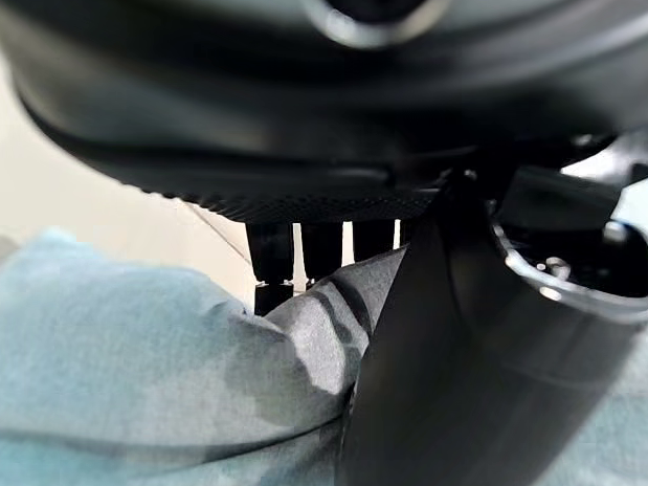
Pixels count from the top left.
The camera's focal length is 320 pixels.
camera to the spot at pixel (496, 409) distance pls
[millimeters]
74 millimeters
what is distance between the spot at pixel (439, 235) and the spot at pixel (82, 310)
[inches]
5.2 inches
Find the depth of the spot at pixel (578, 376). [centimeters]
6.6 centimeters
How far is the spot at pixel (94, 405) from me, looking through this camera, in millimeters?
110 millimeters
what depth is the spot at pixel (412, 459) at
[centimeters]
8.7 centimeters
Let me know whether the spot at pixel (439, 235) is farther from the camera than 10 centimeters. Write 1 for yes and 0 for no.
0
